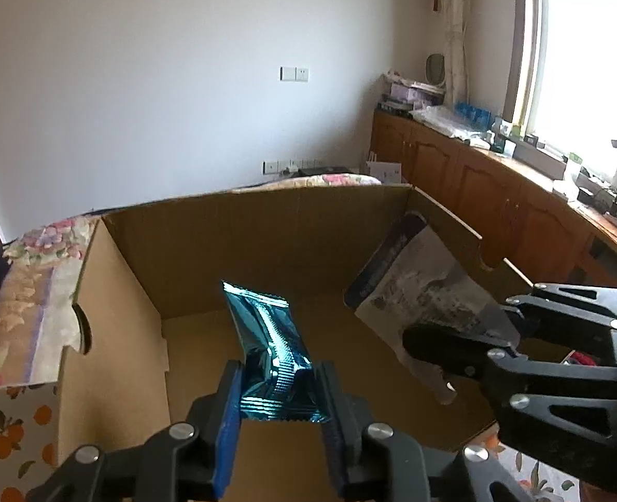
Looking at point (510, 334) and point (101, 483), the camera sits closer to point (101, 483).
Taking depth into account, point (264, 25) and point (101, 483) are 192 cm apart.
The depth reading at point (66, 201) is 146 cm.
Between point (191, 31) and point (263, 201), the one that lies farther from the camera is point (191, 31).
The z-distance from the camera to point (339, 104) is 188 cm.
